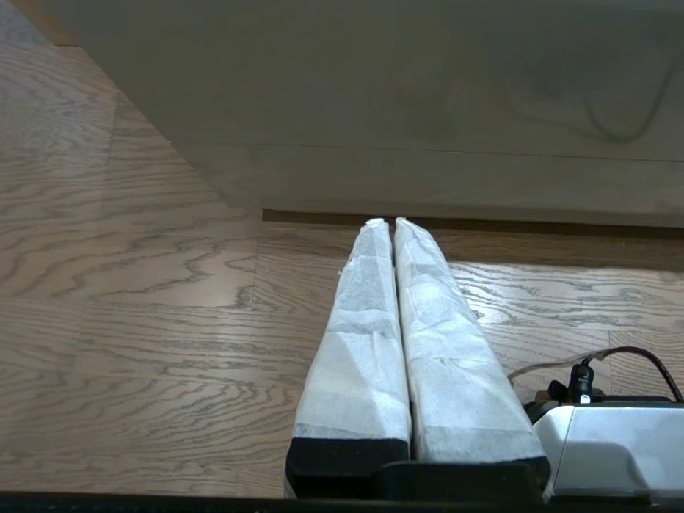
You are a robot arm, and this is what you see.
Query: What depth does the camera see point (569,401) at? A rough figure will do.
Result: About 60 cm.
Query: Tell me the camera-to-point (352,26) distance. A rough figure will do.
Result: About 32 cm.
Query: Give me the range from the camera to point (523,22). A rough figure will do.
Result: About 31 cm.
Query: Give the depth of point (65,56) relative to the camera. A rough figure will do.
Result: About 95 cm.
